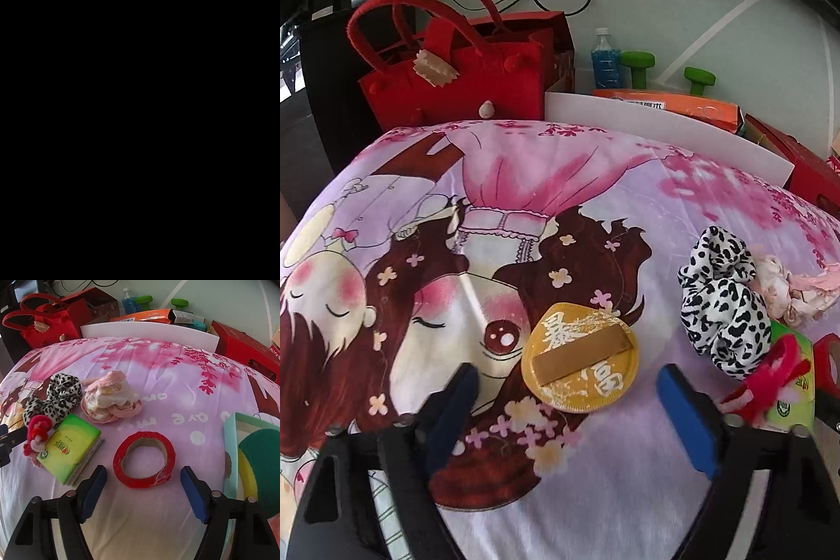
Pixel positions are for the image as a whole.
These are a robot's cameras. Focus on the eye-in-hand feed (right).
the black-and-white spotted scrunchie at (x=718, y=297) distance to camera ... 10.1 centimeters
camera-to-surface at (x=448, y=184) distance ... 19.8 centimeters
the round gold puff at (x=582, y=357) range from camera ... 10.7 centimeters
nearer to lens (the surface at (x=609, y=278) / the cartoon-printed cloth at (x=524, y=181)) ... the surface at (x=609, y=278)
